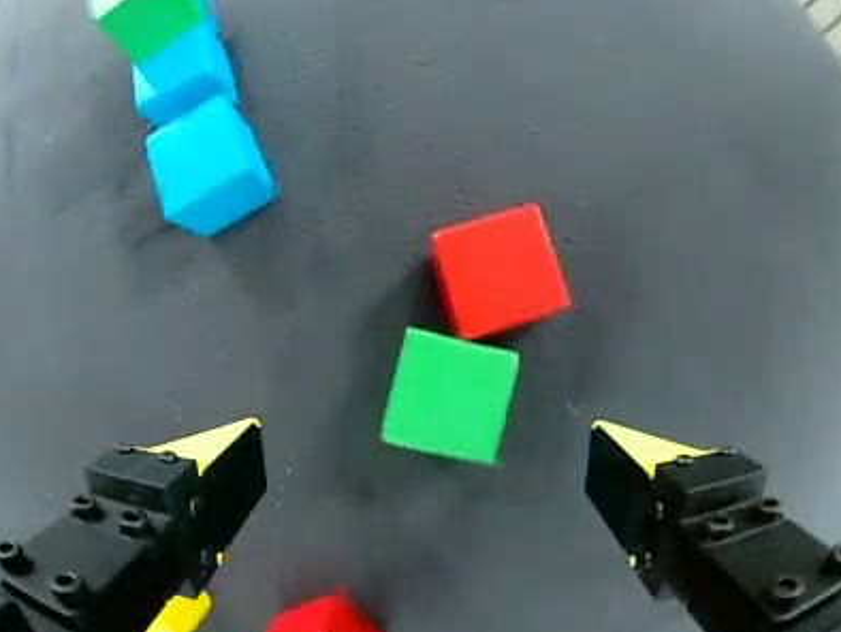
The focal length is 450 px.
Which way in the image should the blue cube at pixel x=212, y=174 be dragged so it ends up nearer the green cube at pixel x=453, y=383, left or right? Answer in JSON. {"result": "right"}
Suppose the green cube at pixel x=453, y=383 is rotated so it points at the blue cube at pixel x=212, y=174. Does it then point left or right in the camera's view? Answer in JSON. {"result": "left"}
